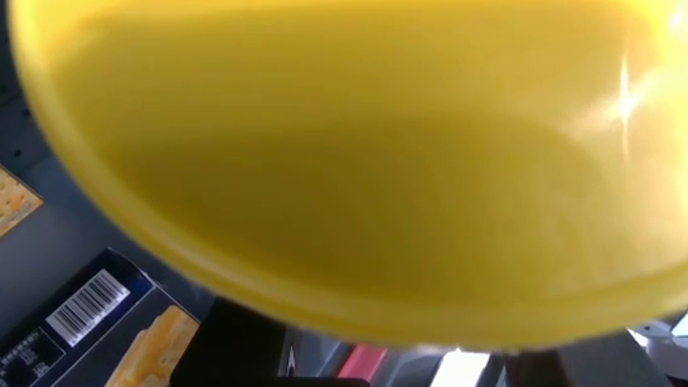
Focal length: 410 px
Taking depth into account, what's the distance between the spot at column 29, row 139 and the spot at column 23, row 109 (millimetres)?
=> 23mm
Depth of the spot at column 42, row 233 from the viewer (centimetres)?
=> 31.1cm
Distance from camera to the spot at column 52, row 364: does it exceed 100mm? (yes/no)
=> Yes
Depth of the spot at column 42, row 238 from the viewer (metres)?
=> 0.310m
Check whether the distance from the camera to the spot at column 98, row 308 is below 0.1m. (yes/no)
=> No
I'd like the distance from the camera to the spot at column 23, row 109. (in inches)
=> 12.7in
